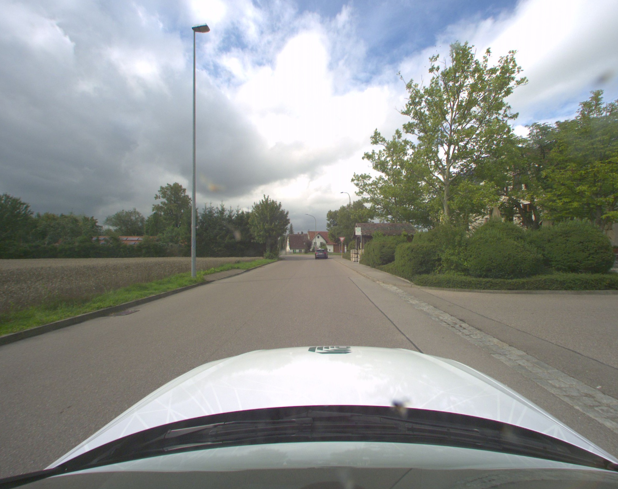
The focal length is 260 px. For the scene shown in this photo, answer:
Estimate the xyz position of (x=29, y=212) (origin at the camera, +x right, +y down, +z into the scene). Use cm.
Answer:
(-4543, -509, 4534)

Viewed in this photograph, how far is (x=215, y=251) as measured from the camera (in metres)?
41.4

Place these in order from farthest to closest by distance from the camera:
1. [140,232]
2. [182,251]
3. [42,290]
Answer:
[140,232]
[182,251]
[42,290]

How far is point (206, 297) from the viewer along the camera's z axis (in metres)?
9.09

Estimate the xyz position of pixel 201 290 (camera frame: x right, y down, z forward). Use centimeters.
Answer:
(-421, 182, 1052)

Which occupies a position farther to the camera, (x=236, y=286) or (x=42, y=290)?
(x=236, y=286)

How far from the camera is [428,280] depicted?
911cm

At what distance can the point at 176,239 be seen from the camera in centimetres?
4554

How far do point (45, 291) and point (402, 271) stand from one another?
1179 cm

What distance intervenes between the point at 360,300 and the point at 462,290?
379cm

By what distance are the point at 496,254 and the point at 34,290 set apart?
13227 mm

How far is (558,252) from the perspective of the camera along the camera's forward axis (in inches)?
316

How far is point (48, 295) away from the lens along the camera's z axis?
6.95 meters

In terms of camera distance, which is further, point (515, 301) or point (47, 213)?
point (47, 213)

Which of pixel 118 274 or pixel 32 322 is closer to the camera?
pixel 32 322

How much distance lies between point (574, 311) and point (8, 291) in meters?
13.3

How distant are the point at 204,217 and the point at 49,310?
37.3 m

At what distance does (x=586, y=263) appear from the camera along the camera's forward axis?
7.65 meters

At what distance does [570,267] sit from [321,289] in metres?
8.48

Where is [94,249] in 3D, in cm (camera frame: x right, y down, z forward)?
(-3082, 69, 3944)

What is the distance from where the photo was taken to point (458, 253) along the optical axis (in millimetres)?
8859

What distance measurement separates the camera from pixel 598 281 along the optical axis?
7344 millimetres

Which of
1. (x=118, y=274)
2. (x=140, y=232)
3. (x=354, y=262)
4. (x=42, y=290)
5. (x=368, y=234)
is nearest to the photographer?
(x=42, y=290)
